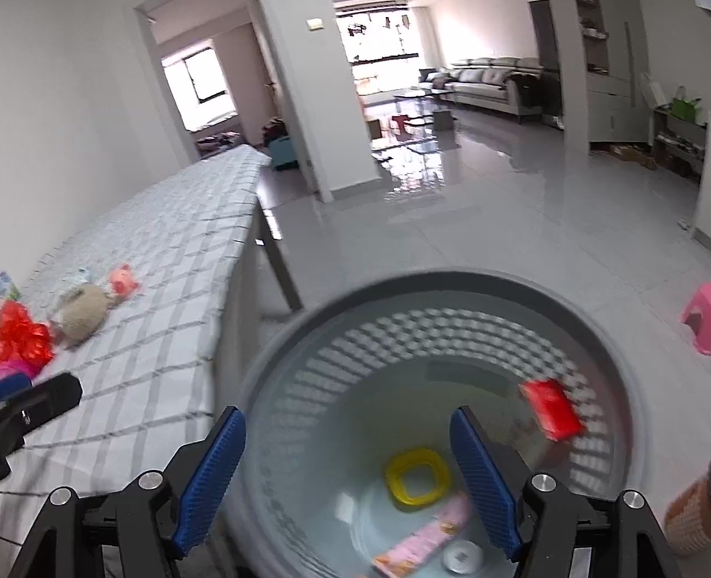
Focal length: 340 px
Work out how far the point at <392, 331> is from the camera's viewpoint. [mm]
300
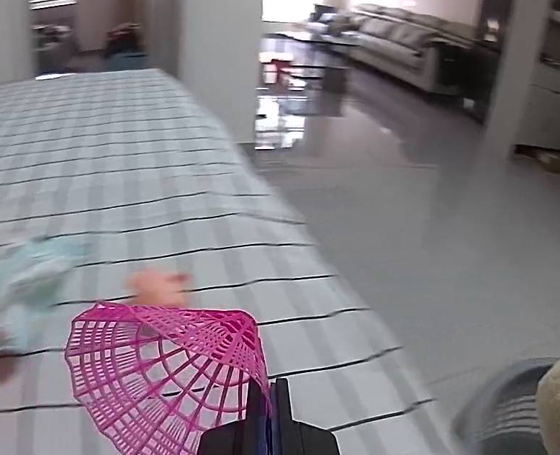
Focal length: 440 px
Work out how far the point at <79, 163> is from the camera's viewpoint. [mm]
505
